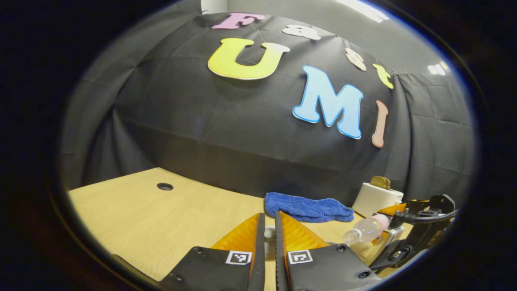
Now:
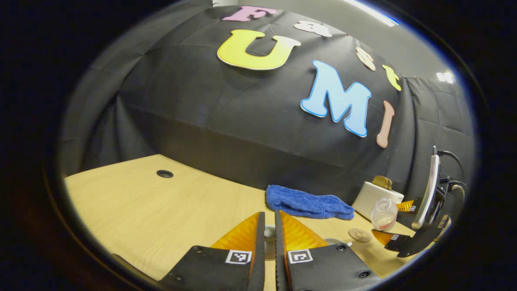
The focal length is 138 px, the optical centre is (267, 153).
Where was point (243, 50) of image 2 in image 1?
[233, 59]
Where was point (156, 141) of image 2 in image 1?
[154, 154]
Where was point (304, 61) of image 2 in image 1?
[294, 67]
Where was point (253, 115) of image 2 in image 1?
[246, 125]
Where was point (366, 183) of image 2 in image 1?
[364, 184]
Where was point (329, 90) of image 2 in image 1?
[320, 95]
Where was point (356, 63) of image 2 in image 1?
[347, 65]
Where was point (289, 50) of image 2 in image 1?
[278, 57]
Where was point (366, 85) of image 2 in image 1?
[357, 87]
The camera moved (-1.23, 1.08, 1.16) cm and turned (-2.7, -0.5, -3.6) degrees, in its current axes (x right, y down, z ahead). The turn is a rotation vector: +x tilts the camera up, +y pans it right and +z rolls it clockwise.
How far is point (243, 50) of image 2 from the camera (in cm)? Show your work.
Match in image 1: (233, 59)
Lens distortion: too large to triangulate
Depth by eye ≈ 43.0 cm
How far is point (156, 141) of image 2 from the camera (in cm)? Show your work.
Match in image 1: (154, 154)
Lens distortion: too large to triangulate
Depth by eye ≈ 45.1 cm
